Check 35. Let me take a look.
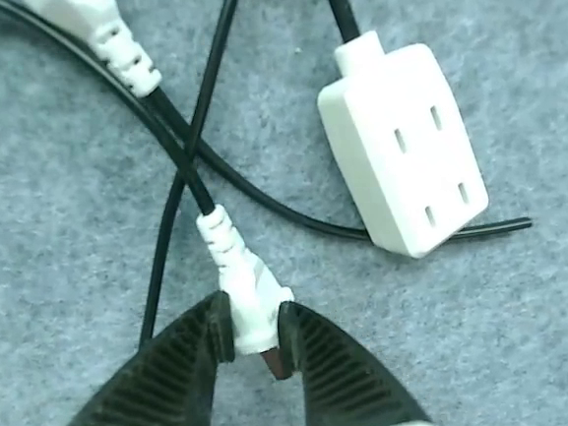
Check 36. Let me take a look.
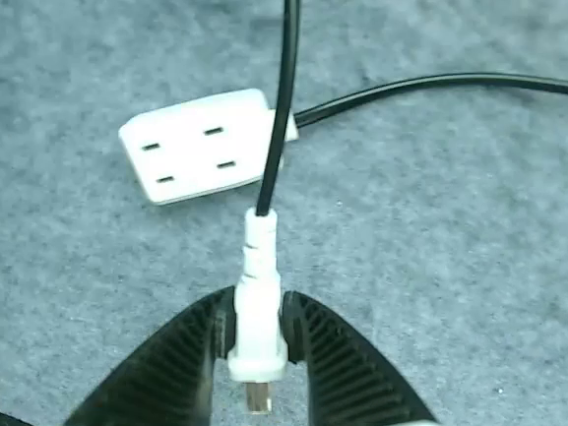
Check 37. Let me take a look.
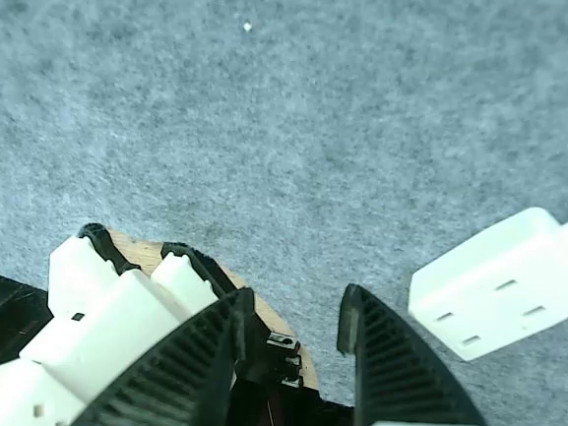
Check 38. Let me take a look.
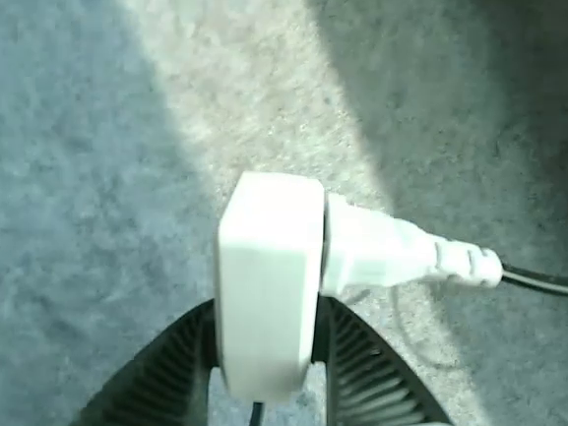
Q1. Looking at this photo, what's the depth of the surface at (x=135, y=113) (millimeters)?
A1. About 183mm

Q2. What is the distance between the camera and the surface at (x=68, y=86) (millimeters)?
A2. About 174mm

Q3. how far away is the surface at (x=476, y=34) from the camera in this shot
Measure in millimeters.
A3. About 236mm

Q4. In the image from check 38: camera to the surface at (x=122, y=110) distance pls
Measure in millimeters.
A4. About 181mm

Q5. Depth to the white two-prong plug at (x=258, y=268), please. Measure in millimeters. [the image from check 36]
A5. About 121mm

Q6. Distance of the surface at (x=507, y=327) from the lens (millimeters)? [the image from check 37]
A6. About 135mm

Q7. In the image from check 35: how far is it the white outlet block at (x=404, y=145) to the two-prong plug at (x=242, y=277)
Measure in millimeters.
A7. About 54mm

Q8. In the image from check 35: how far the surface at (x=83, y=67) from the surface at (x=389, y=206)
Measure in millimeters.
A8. About 84mm

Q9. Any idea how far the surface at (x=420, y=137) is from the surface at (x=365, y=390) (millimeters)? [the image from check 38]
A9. About 171mm

